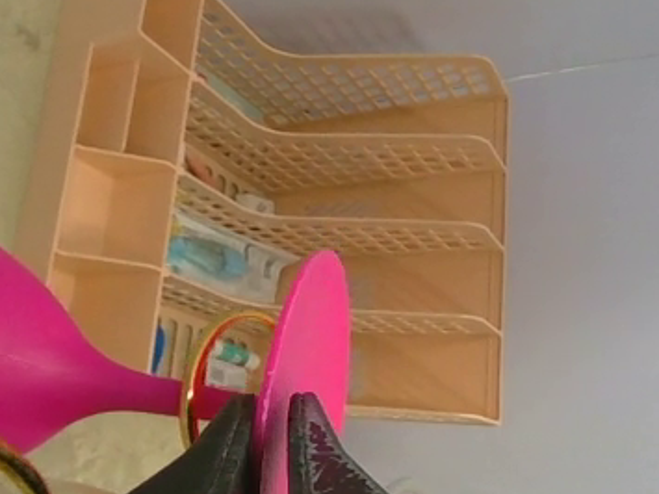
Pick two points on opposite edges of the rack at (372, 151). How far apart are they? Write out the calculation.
Physical size ~ 41.2 cm
Opposite edges: (41, 131), (503, 228)
Apparent size = sqrt((503 - 41)**2 + (228 - 131)**2) = 472 px
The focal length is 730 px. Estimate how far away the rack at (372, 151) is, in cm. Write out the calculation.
Distance from the camera = focal length * physical size / apparent size = 730 * 41.2 / 472 = 63.7 cm
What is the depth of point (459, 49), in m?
0.759
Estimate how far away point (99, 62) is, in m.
0.540
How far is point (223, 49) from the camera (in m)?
0.660
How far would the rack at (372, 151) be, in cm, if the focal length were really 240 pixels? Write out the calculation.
Distance from the camera = focal length * physical size / apparent size = 240 * 41.2 / 472 = 20.9 cm
